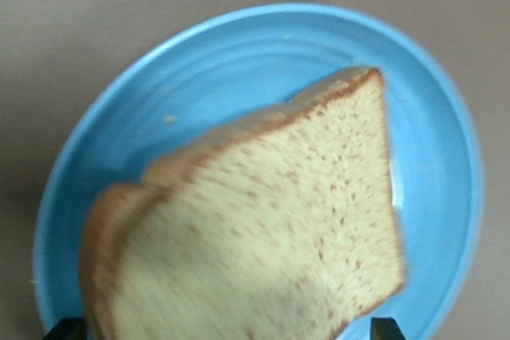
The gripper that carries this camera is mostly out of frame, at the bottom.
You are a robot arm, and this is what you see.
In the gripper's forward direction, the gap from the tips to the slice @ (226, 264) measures 12 mm.
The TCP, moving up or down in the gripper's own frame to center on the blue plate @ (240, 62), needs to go 92 mm up.
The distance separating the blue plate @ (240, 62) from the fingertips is 100 mm.
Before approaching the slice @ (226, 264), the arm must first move 2 mm to the left and 18 mm up.
